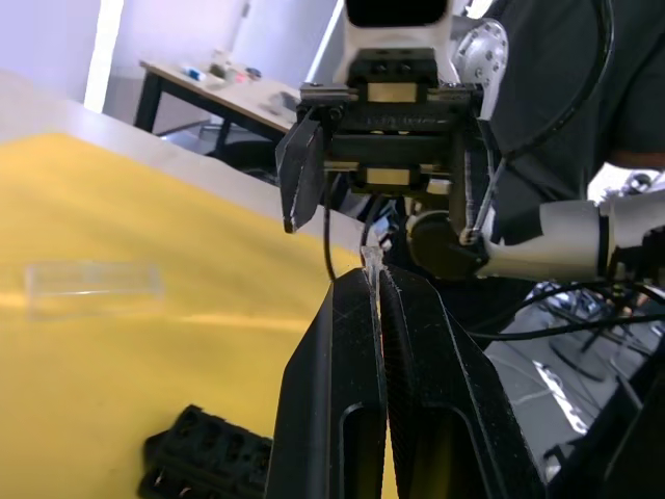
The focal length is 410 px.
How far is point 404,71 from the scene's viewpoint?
0.541 ft

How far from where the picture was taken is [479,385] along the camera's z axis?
60 mm

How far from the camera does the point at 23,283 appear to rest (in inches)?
12.25

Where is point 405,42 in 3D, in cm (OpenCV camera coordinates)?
(3.3, -8.7, 17.3)

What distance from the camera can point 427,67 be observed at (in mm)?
163

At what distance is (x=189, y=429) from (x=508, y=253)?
0.27 metres

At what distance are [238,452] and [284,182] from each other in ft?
0.54

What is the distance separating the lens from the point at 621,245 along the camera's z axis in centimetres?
29.7

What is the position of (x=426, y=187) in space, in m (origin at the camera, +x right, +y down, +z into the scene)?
(0.045, -0.027, 0.188)

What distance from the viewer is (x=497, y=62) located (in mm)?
276

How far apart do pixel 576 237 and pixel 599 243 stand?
1.6 cm

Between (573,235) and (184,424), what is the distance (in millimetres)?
310

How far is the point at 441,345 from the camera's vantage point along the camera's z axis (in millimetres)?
65

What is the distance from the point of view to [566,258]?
0.32 meters

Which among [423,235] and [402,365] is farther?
[423,235]

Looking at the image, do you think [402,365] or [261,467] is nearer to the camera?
[402,365]

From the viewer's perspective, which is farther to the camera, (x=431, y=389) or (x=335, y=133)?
(x=335, y=133)

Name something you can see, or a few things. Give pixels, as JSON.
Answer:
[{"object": "pale fuse", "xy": [370, 260]}]
